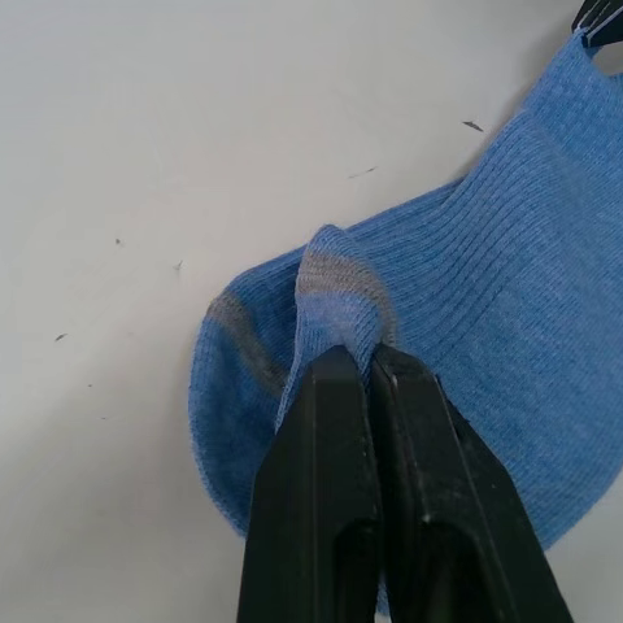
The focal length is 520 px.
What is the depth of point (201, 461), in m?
0.104
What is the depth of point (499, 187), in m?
0.141
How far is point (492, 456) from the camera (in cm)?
6.7
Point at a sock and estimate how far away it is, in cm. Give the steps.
Pixel: (553, 279)
Edge pixels: (408, 202), (609, 483)
Apparent size = √((609 - 408)² + (483 - 202)²) = 345 px
Physical size ≈ 8.8 cm
Distance = focal length · physical size / apparent size = 520 · 8.8 / 345 = 13.3 cm
